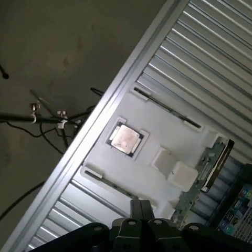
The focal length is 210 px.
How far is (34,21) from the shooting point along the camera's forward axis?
126.3 cm

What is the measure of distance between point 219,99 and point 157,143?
0.148m

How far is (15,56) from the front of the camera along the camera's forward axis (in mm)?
1251

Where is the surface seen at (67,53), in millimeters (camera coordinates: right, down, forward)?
(-357, -440, 1258)

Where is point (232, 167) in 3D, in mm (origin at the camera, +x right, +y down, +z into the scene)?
(203, 79, 393)

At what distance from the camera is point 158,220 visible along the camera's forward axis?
112mm

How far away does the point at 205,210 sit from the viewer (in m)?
0.391

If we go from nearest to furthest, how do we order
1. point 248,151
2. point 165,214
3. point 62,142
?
point 165,214, point 248,151, point 62,142

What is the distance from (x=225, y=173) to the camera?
1.287 ft

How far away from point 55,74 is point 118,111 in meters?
1.003

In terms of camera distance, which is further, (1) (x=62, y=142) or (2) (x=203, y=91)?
(1) (x=62, y=142)

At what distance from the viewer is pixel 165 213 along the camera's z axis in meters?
0.372

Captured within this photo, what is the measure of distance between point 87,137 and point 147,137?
11.2 cm

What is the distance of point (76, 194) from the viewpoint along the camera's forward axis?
38.3cm

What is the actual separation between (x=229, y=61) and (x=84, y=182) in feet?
1.174

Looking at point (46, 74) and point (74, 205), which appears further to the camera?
point (46, 74)

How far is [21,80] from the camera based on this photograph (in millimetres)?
1246
